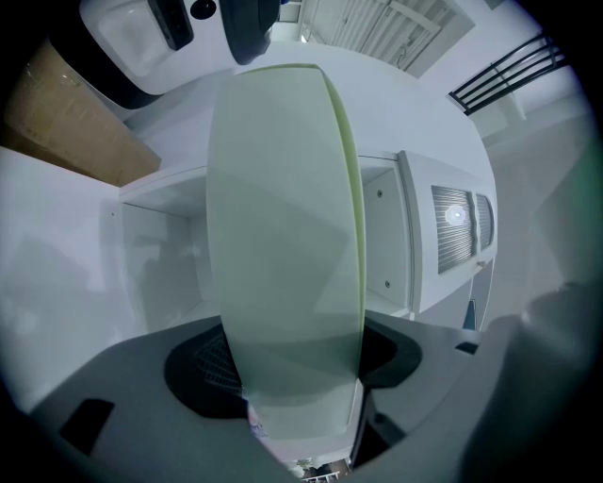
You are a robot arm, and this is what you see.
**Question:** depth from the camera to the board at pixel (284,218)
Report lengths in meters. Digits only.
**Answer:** 0.073

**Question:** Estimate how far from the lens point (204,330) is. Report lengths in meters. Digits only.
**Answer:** 0.064

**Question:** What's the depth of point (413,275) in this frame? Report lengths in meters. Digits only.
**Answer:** 0.211

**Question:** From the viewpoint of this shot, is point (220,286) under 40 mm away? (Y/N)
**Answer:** N

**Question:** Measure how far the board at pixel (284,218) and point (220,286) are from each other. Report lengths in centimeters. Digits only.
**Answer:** 5.1

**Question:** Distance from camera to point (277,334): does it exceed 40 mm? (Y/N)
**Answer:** Y

